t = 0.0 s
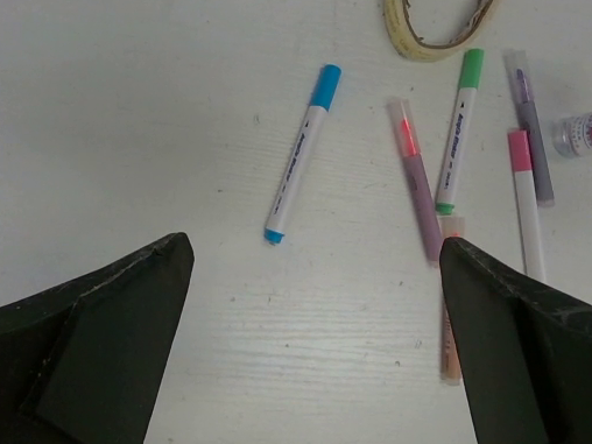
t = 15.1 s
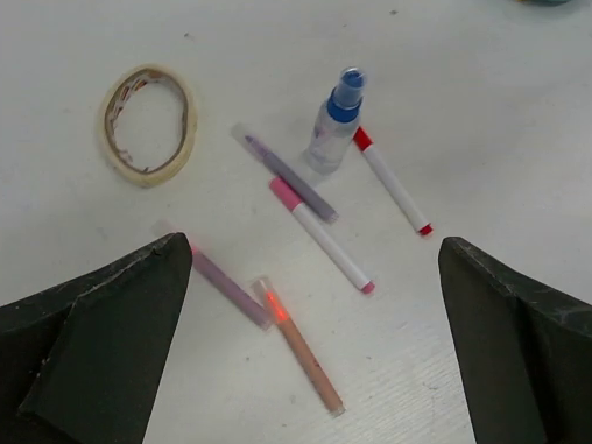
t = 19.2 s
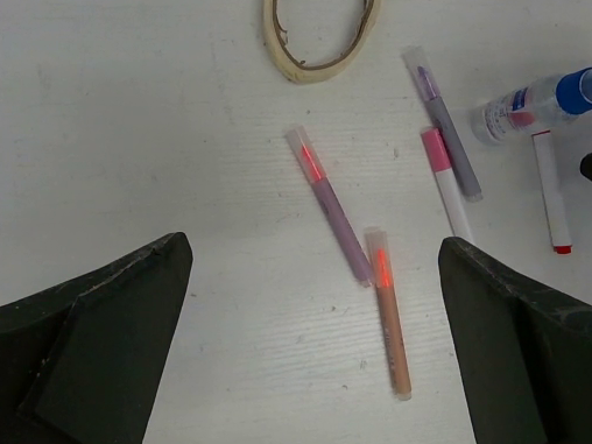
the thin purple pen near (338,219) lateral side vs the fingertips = right
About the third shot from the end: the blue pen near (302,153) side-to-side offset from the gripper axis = left 1.4 cm
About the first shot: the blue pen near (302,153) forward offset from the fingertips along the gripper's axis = 12.8 cm
